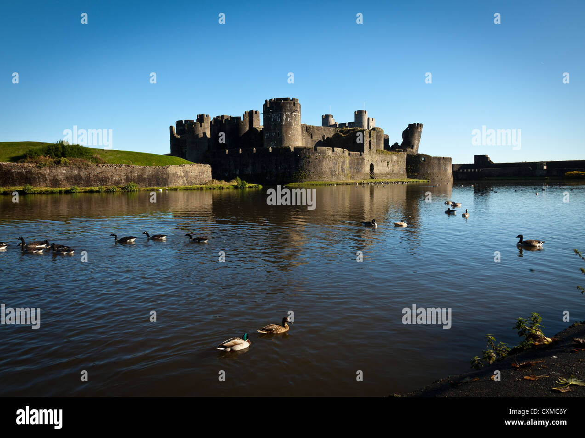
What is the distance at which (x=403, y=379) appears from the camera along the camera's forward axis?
6.85 metres

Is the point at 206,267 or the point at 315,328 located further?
the point at 206,267

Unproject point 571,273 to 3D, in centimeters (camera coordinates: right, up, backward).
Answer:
(991, -194, -1321)

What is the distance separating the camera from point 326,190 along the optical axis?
2257 inches

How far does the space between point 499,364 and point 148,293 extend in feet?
30.9

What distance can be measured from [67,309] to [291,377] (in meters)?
6.97

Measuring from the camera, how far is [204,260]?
15.5m

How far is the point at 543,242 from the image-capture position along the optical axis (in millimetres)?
17398

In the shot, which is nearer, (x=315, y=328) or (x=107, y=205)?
(x=315, y=328)

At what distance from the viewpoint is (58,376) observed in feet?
22.8

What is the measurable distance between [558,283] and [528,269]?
6.00ft

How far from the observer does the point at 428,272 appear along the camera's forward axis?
44.1ft

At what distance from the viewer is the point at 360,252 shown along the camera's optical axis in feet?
55.4

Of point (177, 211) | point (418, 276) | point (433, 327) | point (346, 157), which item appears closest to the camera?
point (433, 327)

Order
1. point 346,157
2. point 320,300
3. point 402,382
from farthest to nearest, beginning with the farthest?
point 346,157 > point 320,300 > point 402,382

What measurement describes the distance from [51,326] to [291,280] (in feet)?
22.8

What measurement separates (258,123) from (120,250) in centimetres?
6415

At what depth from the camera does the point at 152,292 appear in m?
11.6

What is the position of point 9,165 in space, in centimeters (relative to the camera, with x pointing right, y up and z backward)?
(-3754, 709, -4913)

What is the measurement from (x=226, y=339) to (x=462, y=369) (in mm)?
4828

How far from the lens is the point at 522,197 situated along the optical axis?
47.5 m

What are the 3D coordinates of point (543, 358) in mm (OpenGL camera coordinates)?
(4509, -2523, -6702)

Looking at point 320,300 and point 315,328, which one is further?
point 320,300
